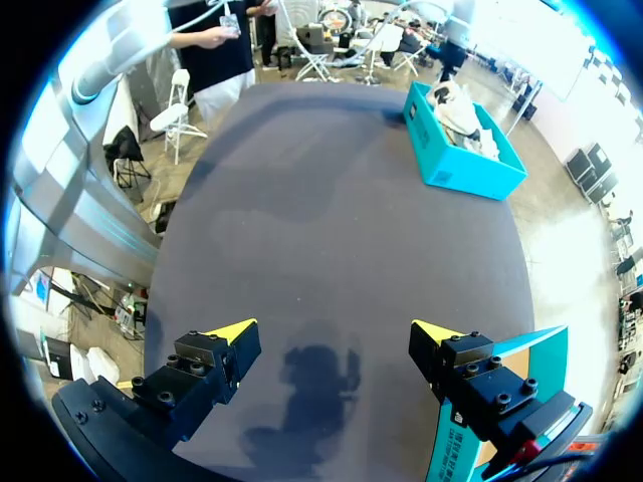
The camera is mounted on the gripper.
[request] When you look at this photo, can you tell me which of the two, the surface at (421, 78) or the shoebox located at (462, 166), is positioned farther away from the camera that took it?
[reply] the surface at (421, 78)
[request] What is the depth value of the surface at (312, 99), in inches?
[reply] 25.1 in
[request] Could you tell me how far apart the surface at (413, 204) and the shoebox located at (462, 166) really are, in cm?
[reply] 16.1 cm
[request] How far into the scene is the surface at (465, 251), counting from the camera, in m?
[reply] 0.428 m
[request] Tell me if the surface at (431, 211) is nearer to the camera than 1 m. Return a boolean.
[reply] true
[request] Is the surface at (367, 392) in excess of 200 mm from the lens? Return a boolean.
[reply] true
